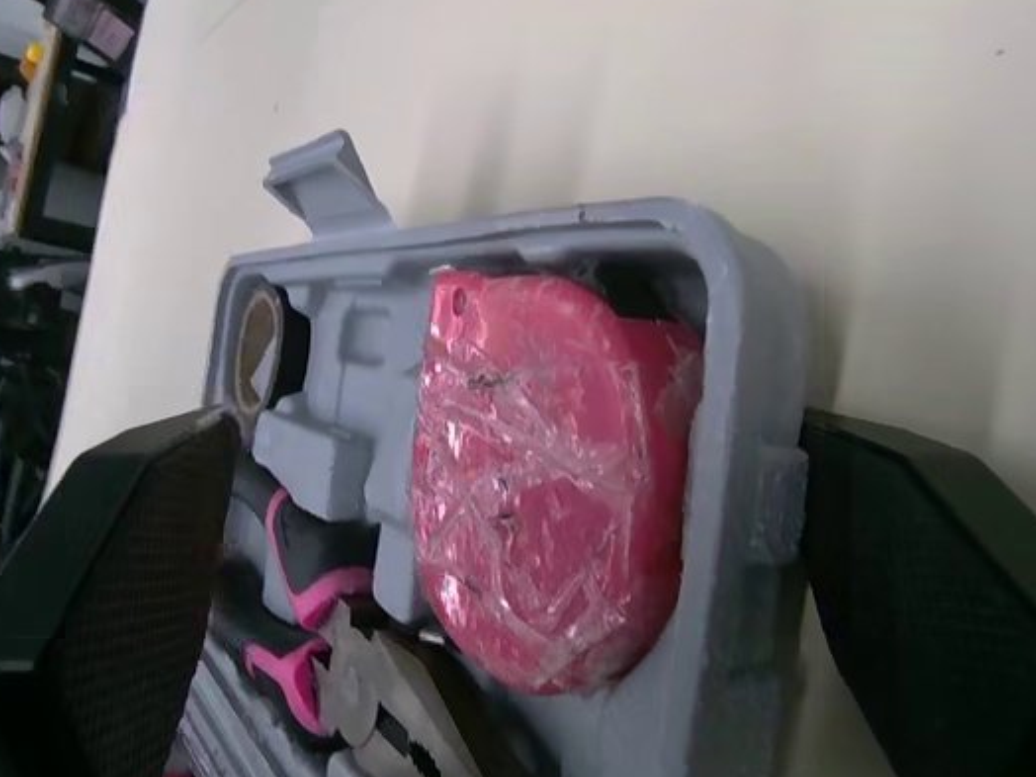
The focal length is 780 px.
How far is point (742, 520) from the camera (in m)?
0.084
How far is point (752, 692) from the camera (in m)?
0.088
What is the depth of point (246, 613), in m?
0.196
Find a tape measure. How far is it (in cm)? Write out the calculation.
Location: (544, 471)
Opposite edges: (527, 693), (571, 278)
Apparent size = √((571 − 527)² + (693 − 278)²) = 417 px
Physical size ≈ 5.6 cm
Depth = focal length × physical size / apparent size = 780 × 5.6 / 417 = 10.5 cm
